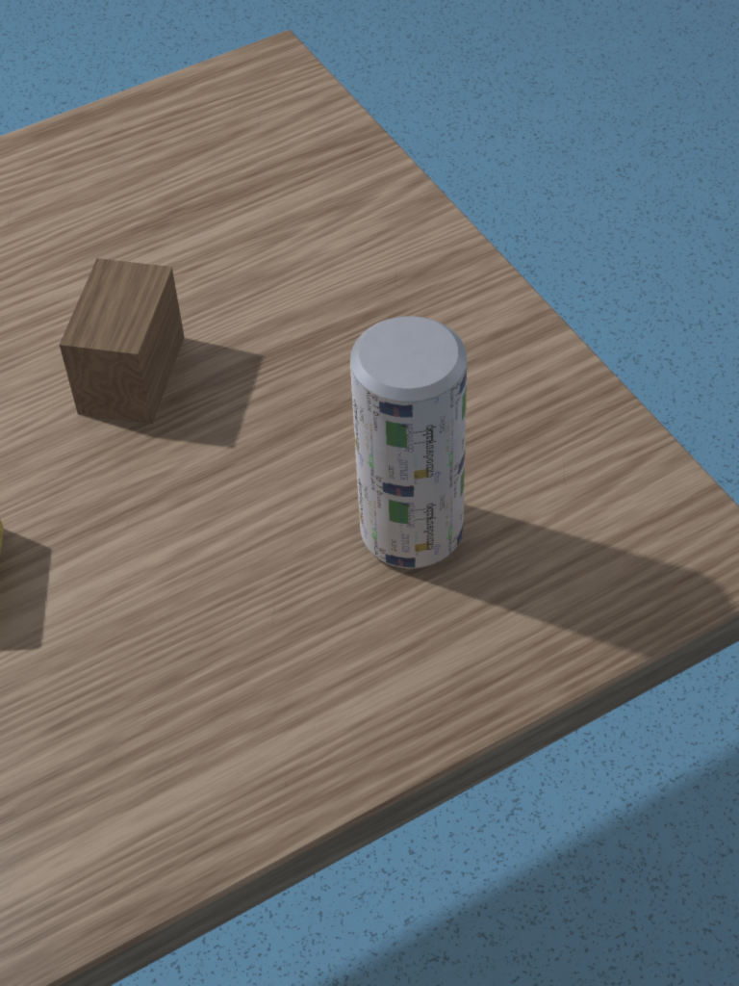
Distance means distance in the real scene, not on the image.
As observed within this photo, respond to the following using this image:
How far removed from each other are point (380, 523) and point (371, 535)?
17 mm

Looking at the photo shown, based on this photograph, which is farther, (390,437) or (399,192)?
(399,192)

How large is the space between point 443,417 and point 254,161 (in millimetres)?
357

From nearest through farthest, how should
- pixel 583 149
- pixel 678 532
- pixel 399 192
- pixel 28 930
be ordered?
pixel 28 930
pixel 678 532
pixel 399 192
pixel 583 149

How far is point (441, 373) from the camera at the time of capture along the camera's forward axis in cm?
70.7

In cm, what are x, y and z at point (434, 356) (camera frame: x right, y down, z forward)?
(2.9, -6.1, 71.4)

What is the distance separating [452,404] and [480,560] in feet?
0.389

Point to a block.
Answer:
[123, 340]

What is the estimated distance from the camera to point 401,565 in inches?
31.51

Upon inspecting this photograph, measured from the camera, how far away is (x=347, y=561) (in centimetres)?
81.0

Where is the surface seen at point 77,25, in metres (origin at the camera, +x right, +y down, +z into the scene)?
(-0.437, -0.699, 2.372)

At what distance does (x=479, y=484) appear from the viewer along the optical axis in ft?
2.752

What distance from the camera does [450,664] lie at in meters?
0.769

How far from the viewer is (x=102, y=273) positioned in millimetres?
869

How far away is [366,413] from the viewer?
0.723 m

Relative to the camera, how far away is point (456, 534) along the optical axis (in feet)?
2.624

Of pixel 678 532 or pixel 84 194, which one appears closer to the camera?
pixel 678 532

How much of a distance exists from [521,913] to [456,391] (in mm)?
884
